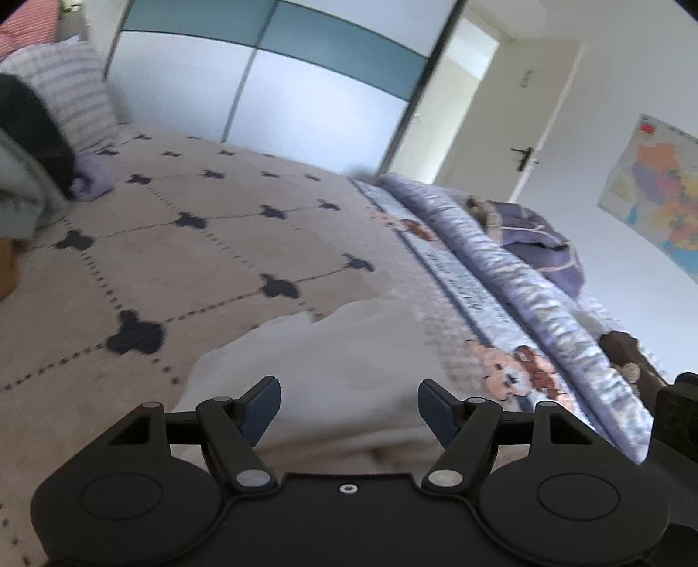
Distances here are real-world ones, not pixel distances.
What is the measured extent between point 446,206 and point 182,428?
1074mm

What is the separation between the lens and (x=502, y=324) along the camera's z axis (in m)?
0.63

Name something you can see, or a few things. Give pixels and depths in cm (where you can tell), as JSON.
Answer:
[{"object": "rolled purple quilt", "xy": [502, 262], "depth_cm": 79.1}, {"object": "white garment", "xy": [332, 362]}]

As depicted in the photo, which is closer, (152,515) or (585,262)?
(152,515)

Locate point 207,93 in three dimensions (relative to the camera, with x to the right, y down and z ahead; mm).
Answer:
(-723, -1069, 1271)

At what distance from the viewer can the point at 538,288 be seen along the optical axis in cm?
69.6

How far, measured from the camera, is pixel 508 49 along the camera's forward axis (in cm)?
186.1

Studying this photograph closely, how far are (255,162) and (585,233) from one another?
1781mm

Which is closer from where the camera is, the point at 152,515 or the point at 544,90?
the point at 152,515

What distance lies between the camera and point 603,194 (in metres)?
1.41

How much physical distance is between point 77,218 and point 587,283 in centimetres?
212.9

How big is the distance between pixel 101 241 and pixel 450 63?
3.87m

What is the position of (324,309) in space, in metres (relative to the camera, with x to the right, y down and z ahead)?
(-0.036, 0.005, 0.442)

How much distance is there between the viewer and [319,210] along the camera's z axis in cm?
78.6

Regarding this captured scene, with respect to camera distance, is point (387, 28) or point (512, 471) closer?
point (512, 471)

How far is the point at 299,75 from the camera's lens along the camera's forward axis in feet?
4.39

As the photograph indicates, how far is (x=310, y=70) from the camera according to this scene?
133.5cm

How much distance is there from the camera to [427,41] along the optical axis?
1334 millimetres
